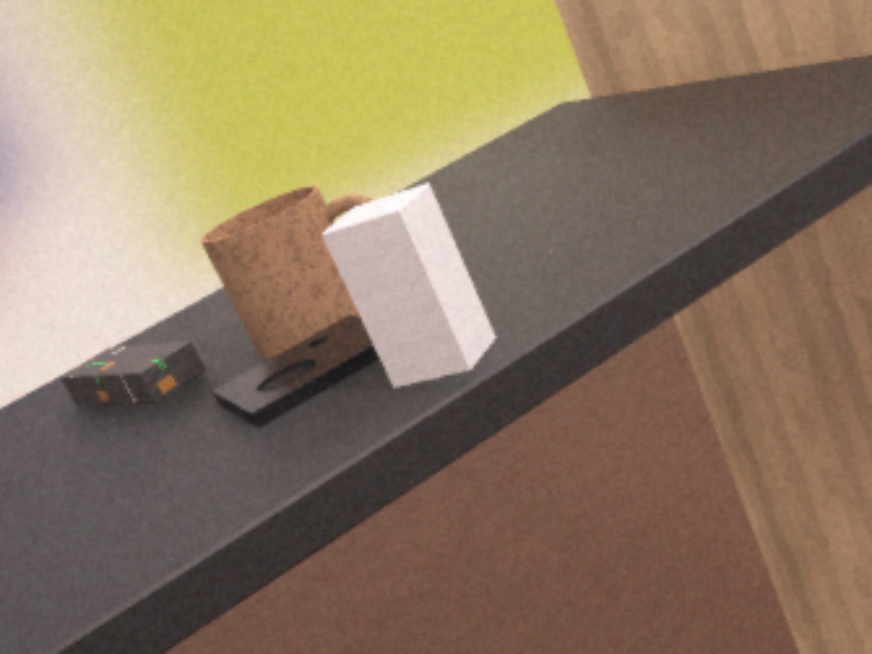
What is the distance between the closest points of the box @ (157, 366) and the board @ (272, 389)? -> 3.2 inches
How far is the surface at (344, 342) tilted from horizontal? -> 1 degree
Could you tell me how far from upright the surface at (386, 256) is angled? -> 0 degrees
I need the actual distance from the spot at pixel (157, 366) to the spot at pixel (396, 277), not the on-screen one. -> 10.5 inches
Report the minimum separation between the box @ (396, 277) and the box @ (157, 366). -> 8.8 inches
